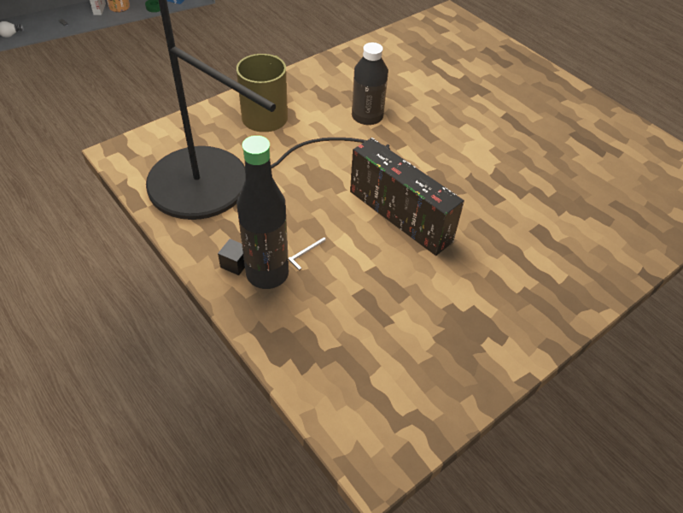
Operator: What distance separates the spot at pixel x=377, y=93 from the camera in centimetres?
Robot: 104.4 centimeters.
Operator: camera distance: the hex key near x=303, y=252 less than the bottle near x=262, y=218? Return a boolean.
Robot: False
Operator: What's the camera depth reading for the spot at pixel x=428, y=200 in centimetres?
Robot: 85.6 centimeters.
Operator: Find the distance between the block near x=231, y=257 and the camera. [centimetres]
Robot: 85.4 centimeters.
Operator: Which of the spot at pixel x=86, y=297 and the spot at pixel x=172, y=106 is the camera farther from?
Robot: The spot at pixel x=172, y=106.
